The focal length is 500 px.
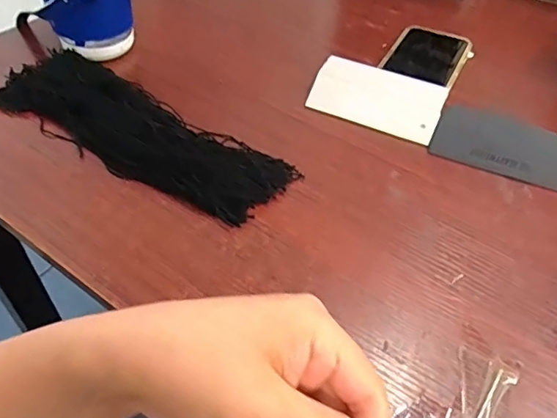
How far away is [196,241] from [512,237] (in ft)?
0.80

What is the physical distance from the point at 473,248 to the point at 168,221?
23.5 cm

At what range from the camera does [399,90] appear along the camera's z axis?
49.8 cm

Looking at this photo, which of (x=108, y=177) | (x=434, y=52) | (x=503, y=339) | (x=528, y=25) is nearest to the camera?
(x=503, y=339)

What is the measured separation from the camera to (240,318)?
0.18m

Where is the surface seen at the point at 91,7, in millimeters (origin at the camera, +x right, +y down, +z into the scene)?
(-181, -194, 483)

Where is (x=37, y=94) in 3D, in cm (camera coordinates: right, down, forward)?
(-23.3, -11.1, 48.2)

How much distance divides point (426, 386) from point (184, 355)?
7.64 inches

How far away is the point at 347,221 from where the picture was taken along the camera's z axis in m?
0.40

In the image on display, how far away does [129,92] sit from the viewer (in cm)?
48.2

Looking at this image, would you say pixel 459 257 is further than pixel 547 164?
No

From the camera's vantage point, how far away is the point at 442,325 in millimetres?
335

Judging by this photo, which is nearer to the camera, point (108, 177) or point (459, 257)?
point (459, 257)

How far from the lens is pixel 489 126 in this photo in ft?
1.54

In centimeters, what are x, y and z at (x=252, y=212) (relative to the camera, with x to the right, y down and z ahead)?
(-2.1, 0.3, 40.1)

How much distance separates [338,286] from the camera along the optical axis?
0.35 meters

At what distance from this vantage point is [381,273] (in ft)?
1.19

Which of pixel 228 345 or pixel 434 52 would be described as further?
pixel 434 52

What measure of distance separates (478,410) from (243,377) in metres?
0.19

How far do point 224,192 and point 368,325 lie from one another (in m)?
0.16

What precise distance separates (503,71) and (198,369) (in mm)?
548

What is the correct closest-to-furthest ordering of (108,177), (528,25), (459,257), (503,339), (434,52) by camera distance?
(503,339)
(459,257)
(108,177)
(528,25)
(434,52)

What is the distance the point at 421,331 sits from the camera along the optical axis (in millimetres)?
331
